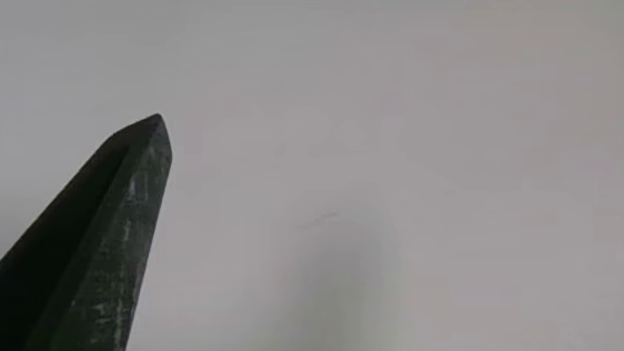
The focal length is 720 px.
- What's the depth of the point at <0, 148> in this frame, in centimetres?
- About 25.8 centimetres
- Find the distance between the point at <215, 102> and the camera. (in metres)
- About 0.259 metres
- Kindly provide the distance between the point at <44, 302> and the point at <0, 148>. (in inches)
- About 7.6 inches
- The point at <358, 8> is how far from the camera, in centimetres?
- About 27.1 centimetres
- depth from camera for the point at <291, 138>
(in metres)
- About 0.251 metres
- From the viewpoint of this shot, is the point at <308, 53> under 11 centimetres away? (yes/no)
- No
